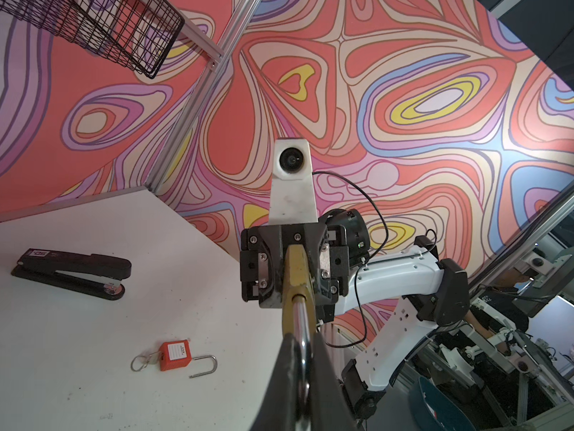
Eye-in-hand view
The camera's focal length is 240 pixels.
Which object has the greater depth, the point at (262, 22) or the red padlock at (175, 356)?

The point at (262, 22).

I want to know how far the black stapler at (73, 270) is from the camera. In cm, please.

43 cm.

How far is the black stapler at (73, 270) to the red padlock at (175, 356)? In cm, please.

22 cm.

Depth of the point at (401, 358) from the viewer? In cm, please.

44 cm.

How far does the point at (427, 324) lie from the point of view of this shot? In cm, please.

40 cm.

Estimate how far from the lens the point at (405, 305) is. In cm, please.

43 cm.

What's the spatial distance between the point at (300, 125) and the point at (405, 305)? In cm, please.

54 cm.

